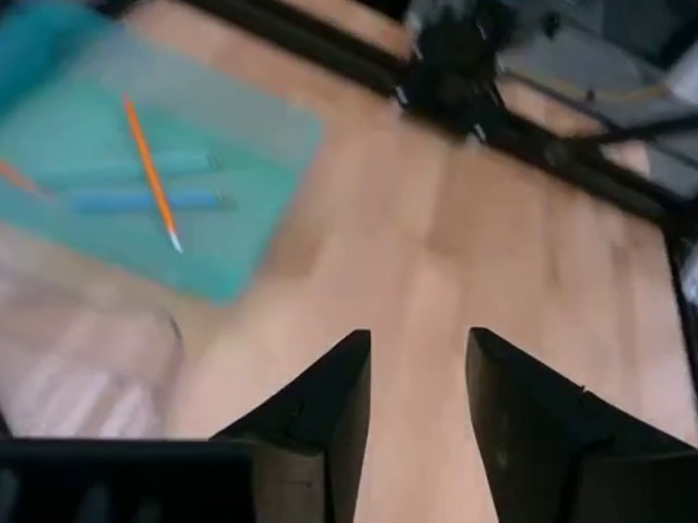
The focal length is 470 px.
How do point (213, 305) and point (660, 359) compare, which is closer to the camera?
Point (213, 305) and point (660, 359) differ in depth, and the closer of them is point (213, 305).
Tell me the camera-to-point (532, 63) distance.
Looking through the camera, point (532, 63) is about 759mm away.
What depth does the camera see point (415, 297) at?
The z-distance from the camera to point (415, 297) is 432mm.
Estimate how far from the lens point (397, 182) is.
Measured from the camera, point (397, 182) is 506mm away.
